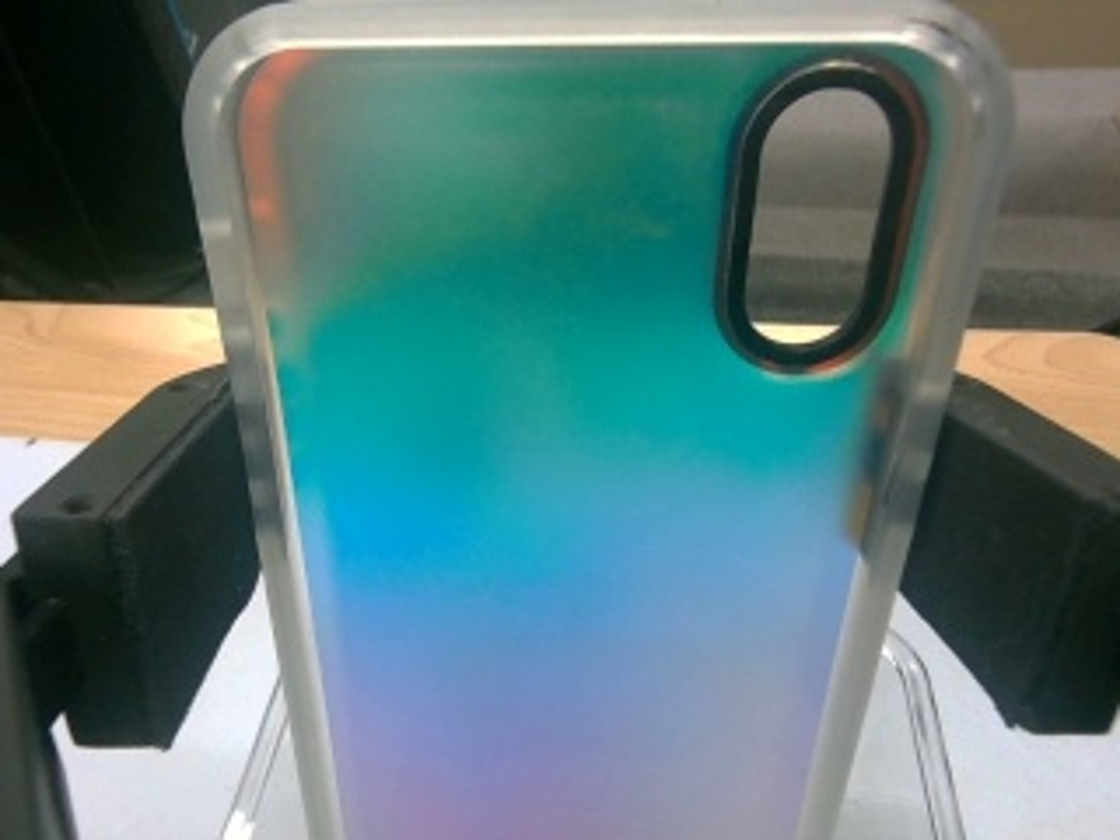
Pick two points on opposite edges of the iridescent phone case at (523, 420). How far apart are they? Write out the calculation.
True span ≈ 7.9 cm
Opposite edges: (239, 420), (939, 420)
Span in the image = 939 − 239 = 700 px
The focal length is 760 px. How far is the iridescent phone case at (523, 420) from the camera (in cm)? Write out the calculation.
Distance = focal length × true span ÷ span in the image = 760 × 7.9 ÷ 700 = 8.6 cm
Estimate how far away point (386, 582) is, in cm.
9.7
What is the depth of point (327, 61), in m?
0.073
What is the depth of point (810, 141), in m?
1.758
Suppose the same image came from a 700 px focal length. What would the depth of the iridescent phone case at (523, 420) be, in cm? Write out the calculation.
Distance = focal length × true span ÷ span in the image = 700 × 7.9 ÷ 700 = 7.9 cm
